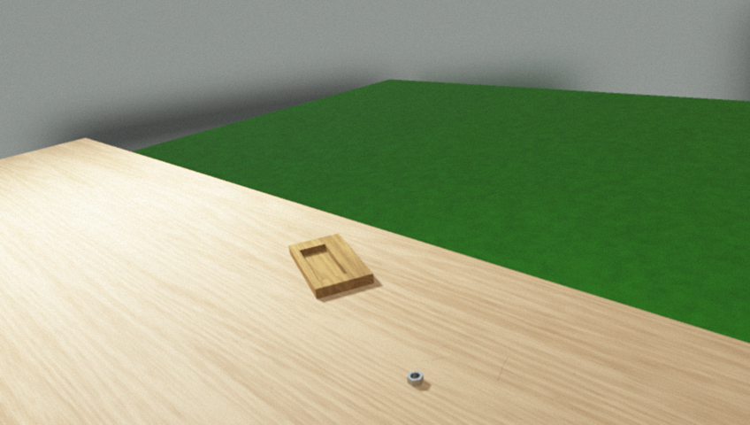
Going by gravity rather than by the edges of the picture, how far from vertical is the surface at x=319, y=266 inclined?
90 deg.
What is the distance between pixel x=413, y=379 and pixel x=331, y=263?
19.9 cm.
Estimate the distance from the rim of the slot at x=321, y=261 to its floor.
0.7 cm.
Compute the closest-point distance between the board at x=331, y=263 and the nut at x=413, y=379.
13.6 cm.
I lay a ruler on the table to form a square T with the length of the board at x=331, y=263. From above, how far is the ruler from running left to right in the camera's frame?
18 deg.
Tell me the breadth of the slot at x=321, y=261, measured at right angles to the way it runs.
2.7 cm.
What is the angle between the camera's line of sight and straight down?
68 deg.
